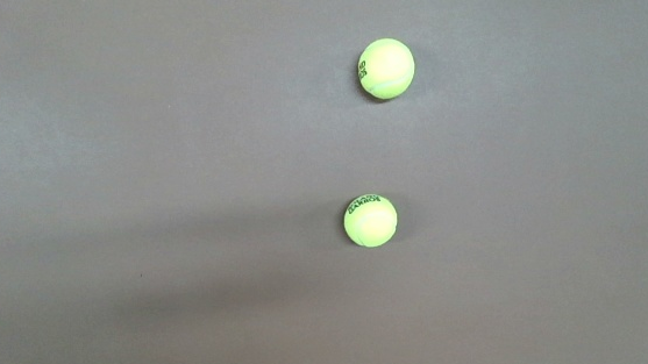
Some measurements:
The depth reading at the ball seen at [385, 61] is 20.5 inches.
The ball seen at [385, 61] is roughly 2.5 inches across.
